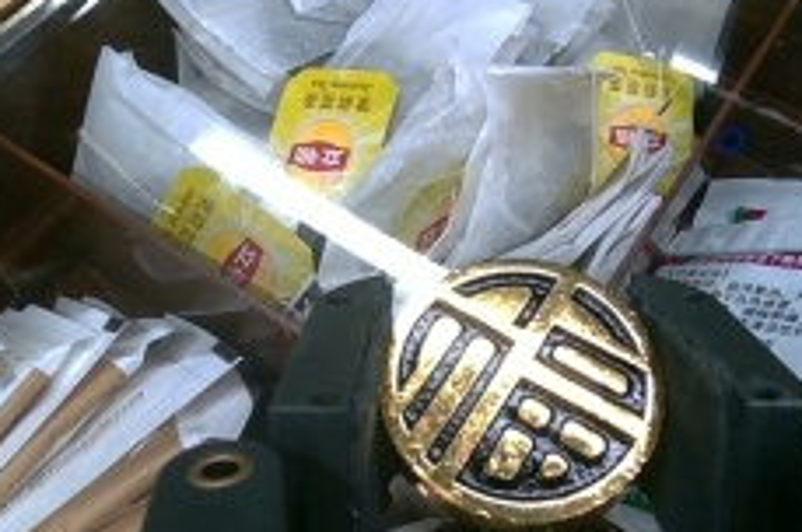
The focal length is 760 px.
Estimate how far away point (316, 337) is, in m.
0.09
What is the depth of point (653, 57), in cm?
17.4
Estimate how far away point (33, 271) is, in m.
0.17
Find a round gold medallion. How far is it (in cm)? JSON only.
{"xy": [520, 386], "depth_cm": 8.7}
